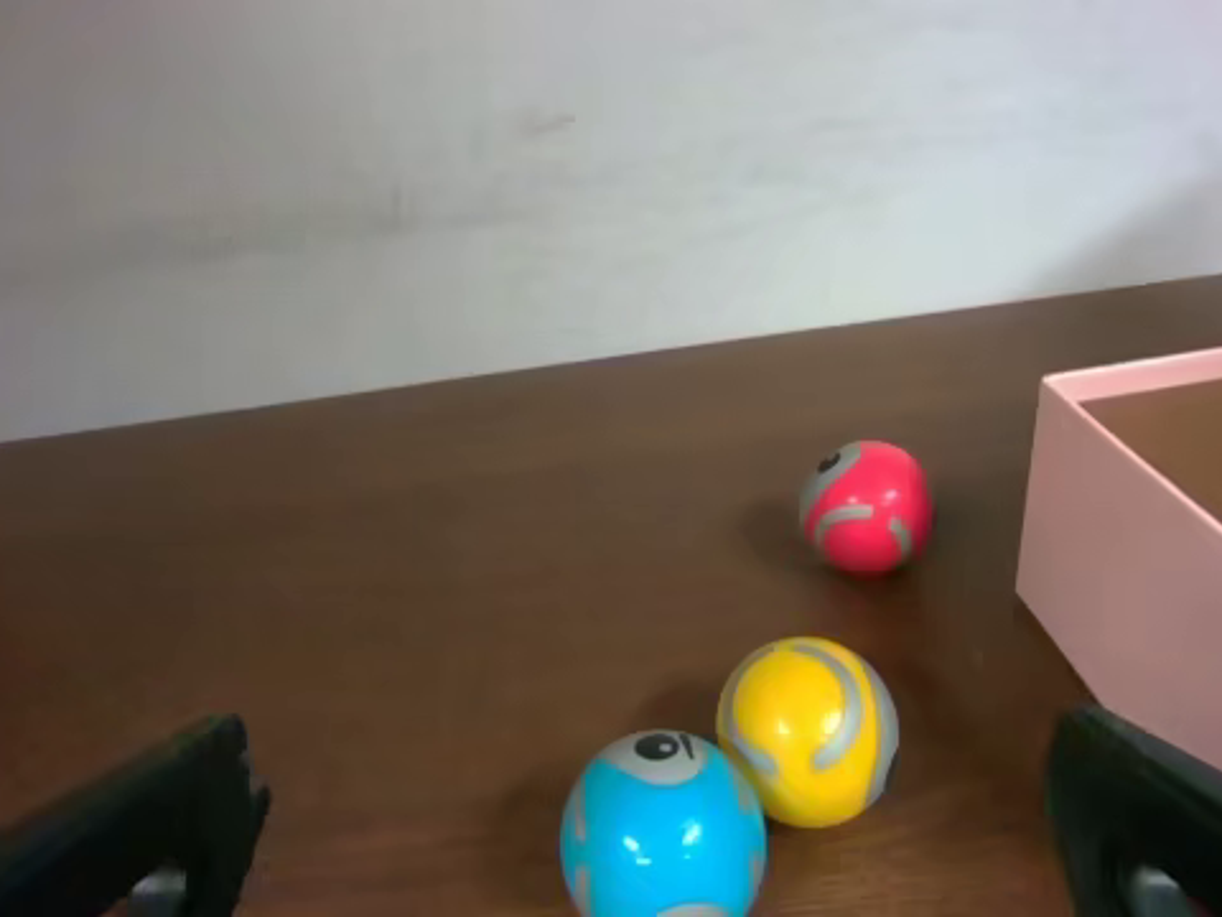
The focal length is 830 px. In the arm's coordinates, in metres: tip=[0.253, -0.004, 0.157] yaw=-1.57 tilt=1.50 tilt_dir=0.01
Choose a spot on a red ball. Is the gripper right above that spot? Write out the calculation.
Red ball: pixel (864, 505)
Spot straight below the gripper: below the image
Offset right in the image ≈ 0.070 m
Offset up in the image ≈ 0.227 m
Image right, in the arm's axes = (cos(yaw), sin(yaw)) = (cos(-1.57), sin(-1.57)) = (0.001, -1.000)
Image up, in the arm's axes = (-sin(yaw), cos(yaw)) = (1.000, 0.001)
Move = offset right × image right + offset up × image up = 0.070 × (0.001, -1.000) + 0.227 × (1.000, 0.001) = (0.227, -0.070) m
Target = tip + move = (0.253, -0.004) + (0.227, -0.070) = (0.480, -0.074) m
Distance to move = √(0.227² + (-0.070)²) = 0.238 m
Lined up (within 0.02 m)? 0.238 ≥ 0.02, so no
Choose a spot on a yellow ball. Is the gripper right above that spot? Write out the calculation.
Yellow ball: pixel (805, 704)
Spot straight below the gripper: below the image
Offset right in the image ≈ 0.030 m
Offset up in the image ≈ 0.114 m
Image right, in the arm's axes = (cos(yaw), sin(yaw)) = (cos(-1.57), sin(-1.57)) = (0.001, -1.000)
Image up, in the arm's axes = (-sin(yaw), cos(yaw)) = (1.000, 0.001)
Move = offset right × image right + offset up × image up = 0.030 × (0.001, -1.000) + 0.114 × (1.000, 0.001) = (0.114, -0.030) m
Target = tip + move = (0.253, -0.004) + (0.114, -0.030) = (0.367, -0.034) m
Distance to move = √(0.114² + (-0.030)²) = 0.118 m
Lined up (within 0.02 m)? 0.118 ≥ 0.02, so no
